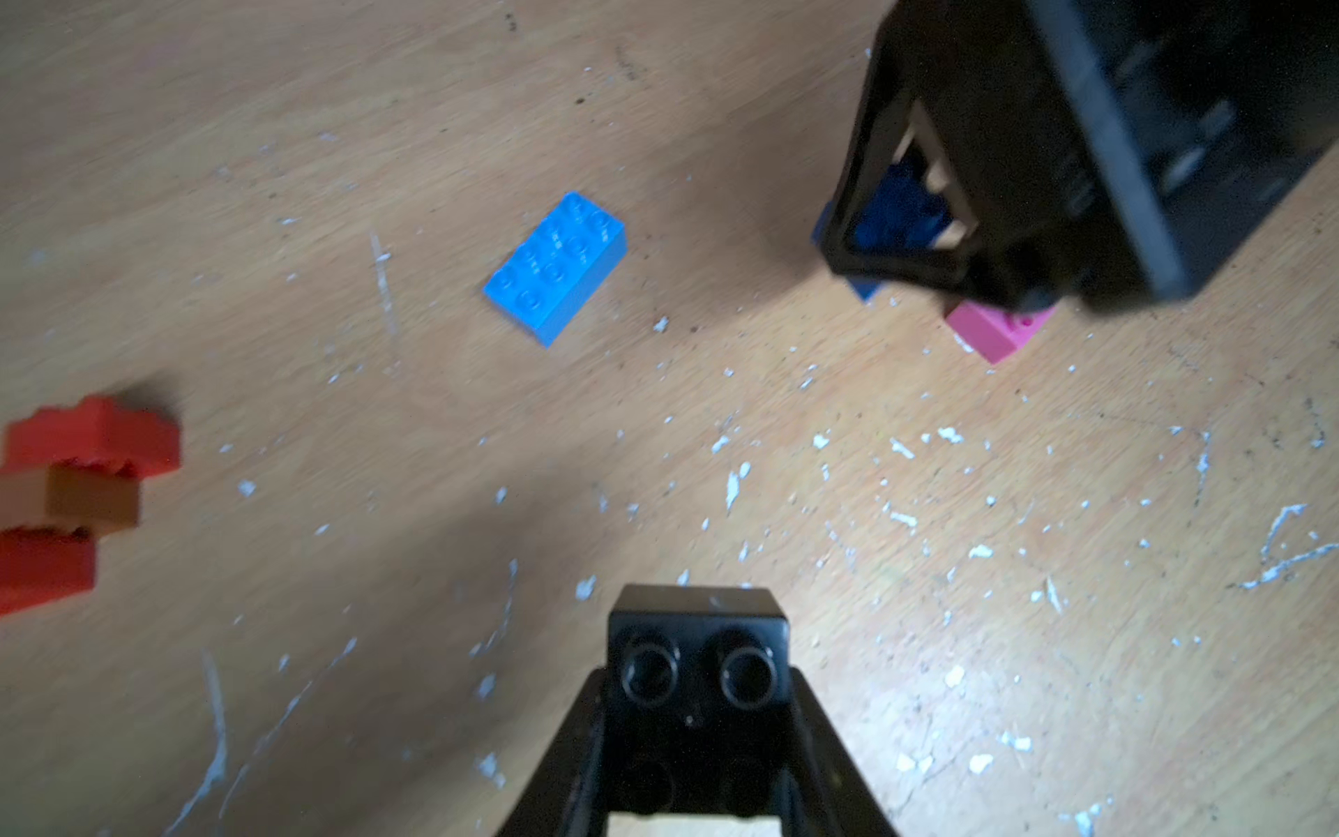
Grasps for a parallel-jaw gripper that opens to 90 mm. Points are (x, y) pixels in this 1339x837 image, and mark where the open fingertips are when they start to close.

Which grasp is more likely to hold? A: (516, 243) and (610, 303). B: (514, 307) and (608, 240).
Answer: A

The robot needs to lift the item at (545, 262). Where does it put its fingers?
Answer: [[516, 242], [605, 308]]

